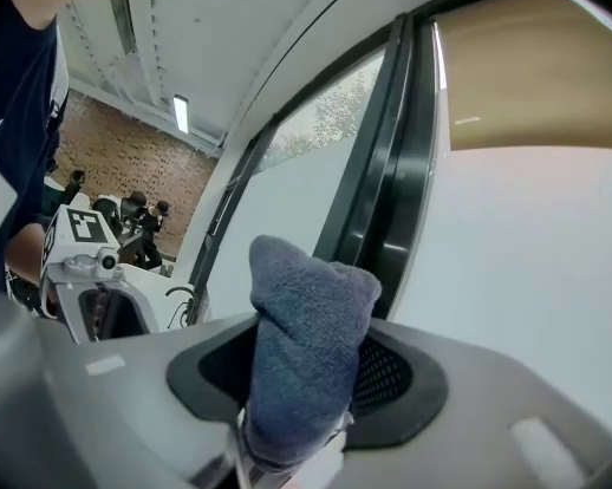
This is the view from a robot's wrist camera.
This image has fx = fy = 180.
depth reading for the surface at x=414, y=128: 311 millimetres
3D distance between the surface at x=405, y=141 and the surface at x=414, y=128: 41 millimetres
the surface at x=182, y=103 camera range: 1638 millimetres
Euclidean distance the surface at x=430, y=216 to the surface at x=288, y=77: 1742 millimetres
